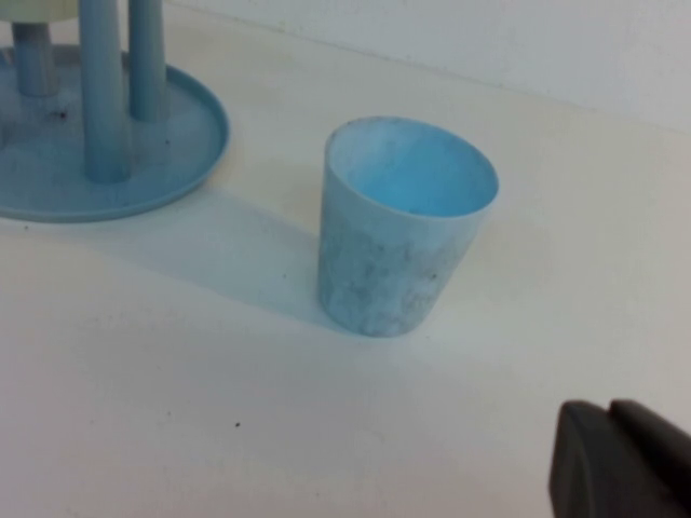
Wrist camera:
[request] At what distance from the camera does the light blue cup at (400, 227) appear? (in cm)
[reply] That's 26.6 cm.
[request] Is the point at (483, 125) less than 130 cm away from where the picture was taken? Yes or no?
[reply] Yes
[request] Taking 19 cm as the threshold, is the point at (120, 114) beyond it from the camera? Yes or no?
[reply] Yes
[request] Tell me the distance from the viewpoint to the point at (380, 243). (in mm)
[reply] I'd say 276 mm.
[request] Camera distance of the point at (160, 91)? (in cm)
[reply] It's about 42.3 cm away.
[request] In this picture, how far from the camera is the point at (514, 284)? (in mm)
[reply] Somewhere near 385 mm.
